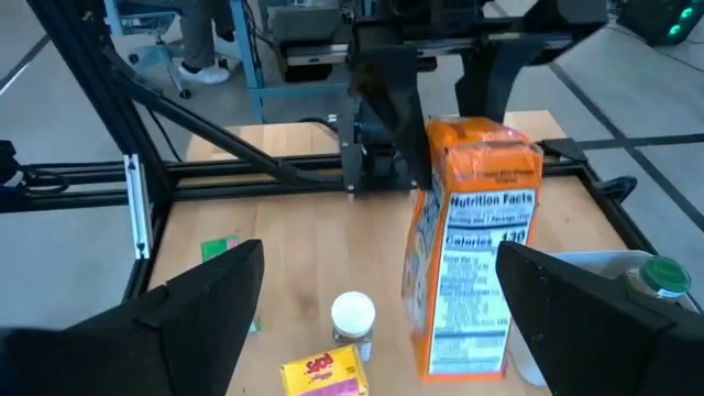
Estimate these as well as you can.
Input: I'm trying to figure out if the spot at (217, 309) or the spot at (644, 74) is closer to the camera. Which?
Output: the spot at (217, 309)
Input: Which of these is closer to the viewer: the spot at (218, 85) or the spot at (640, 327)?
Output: the spot at (640, 327)
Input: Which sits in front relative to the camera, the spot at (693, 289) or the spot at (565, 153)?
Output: the spot at (565, 153)
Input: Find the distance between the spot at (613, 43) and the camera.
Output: 276 cm
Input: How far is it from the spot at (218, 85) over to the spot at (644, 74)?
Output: 291 cm
